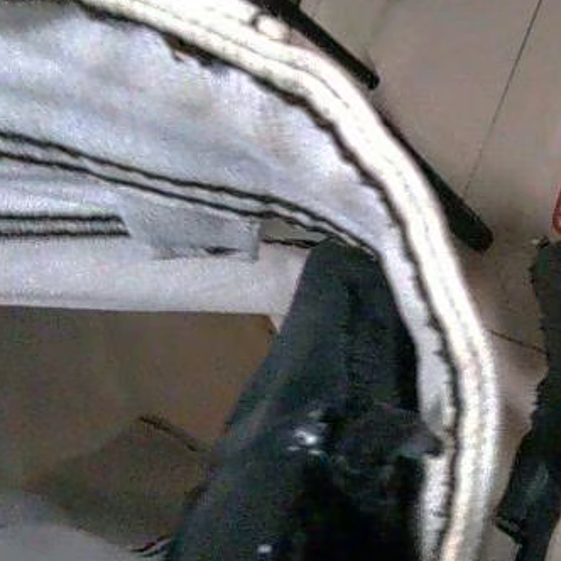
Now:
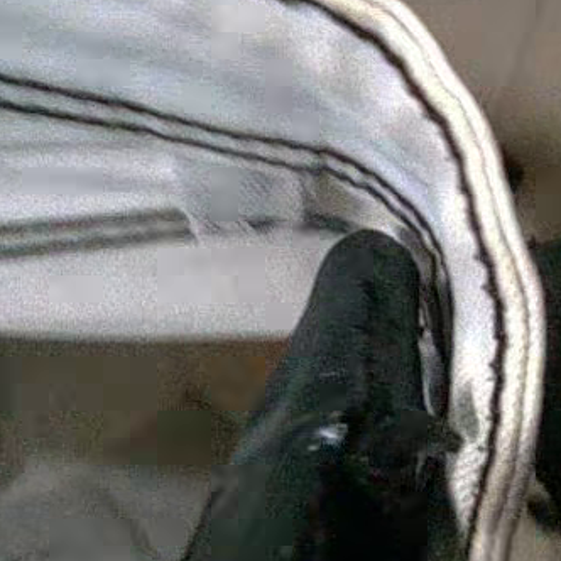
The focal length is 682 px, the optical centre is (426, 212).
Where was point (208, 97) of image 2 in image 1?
moved
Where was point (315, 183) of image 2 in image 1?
moved
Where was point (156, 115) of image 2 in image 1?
moved
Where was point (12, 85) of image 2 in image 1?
moved
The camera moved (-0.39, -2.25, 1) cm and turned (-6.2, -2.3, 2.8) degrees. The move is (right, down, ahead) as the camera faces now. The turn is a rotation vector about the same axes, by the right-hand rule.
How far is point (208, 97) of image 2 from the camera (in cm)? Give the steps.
In image 1: it moved, so can't triangulate
Depth ≈ 9.1 cm
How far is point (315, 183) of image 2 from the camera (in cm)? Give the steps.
In image 1: it moved, so can't triangulate
Depth ≈ 10.1 cm
